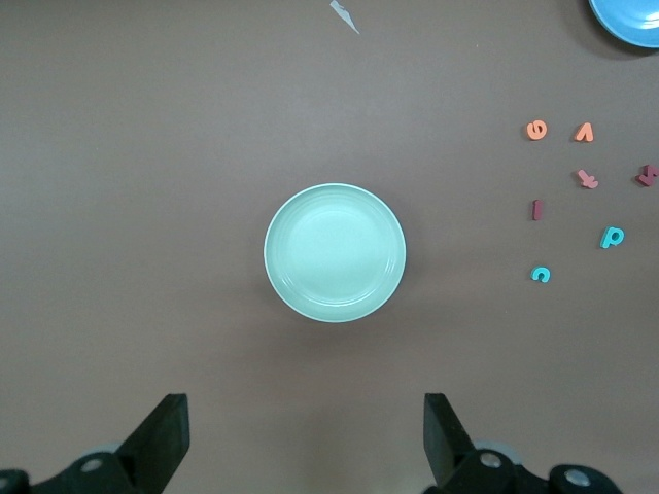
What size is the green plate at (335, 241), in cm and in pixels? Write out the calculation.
Physical span: about 19.7 cm
Edges: (264, 252), (405, 252)
Apparent span = 405 - 264 = 141 px
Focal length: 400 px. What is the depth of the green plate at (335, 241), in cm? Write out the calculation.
Distance = focal length * physical span / apparent span = 400 * 19.7 / 141 = 55.9 cm
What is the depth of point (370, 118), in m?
0.548
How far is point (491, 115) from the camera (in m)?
0.544
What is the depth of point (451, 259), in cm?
57.8
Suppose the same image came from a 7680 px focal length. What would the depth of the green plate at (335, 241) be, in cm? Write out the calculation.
Distance = focal length * physical span / apparent span = 7680 * 19.7 / 141 = 1073.0 cm
